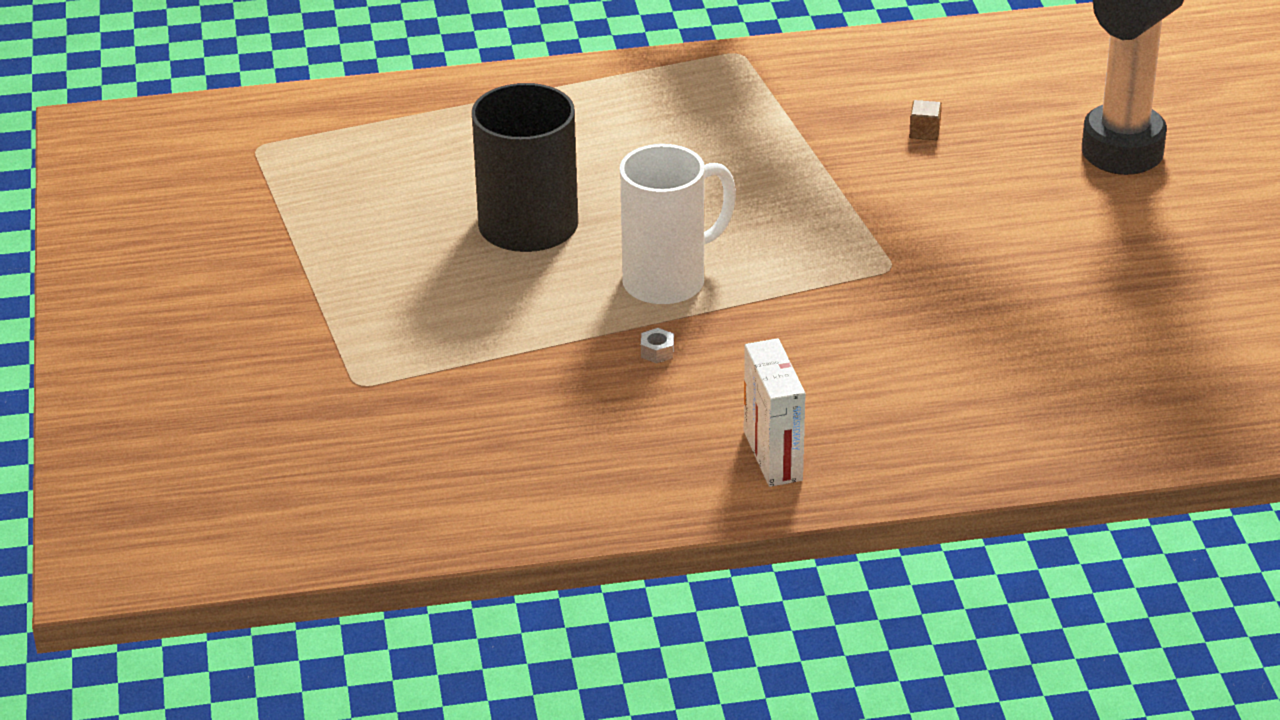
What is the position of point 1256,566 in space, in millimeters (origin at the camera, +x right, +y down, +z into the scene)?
(753, 252, 3447)

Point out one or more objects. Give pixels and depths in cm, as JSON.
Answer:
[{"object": "nut", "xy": [657, 345], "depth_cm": 225.8}, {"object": "cube", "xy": [925, 120], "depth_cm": 249.8}]

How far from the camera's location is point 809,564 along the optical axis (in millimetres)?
3461

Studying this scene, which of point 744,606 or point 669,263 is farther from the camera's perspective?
point 744,606

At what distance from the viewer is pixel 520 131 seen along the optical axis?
7.899 ft

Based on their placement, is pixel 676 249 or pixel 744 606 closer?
pixel 676 249

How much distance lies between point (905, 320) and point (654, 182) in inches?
9.27

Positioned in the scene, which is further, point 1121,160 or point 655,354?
point 1121,160

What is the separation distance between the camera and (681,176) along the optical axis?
7.606 feet

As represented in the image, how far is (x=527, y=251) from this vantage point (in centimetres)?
238.3

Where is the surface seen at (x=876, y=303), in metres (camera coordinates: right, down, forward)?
(0.195, -0.046, 2.321)

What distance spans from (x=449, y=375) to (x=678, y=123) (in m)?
0.407

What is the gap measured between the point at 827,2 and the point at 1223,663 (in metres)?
1.565

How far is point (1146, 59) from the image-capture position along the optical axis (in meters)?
2.406

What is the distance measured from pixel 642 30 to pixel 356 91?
6.251ft

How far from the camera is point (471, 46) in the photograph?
14.514 feet

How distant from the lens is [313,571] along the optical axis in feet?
6.798

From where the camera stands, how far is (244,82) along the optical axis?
4.350 metres
